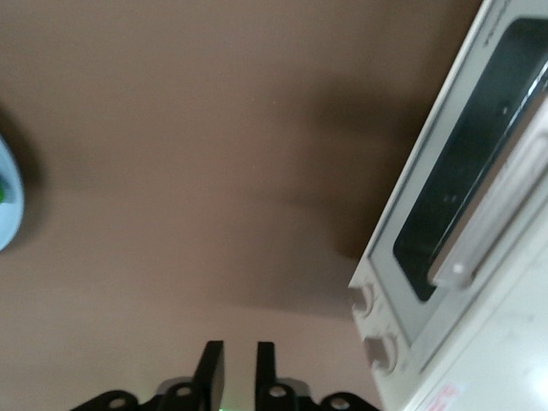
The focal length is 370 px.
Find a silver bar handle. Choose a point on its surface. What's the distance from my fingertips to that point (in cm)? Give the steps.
Where the fingertips would meet: pixel (246, 356), depth ~ 15.5 cm
Silver bar handle: pixel (542, 134), depth ~ 20.2 cm
Ahead = object depth - fingertip depth = 20.2 - 15.5 = 4.7 cm
Right of the fingertips ~ 16.1 cm
Down from the fingertips ~ -10.6 cm
Straight-line distance = sqrt(ahead**2 + right**2 + down**2) = sqrt(4.7**2 + 16.1**2 + (-10.6)**2) = 19.8 cm
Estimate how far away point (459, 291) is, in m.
0.267
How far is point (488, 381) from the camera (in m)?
0.295
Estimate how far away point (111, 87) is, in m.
0.348
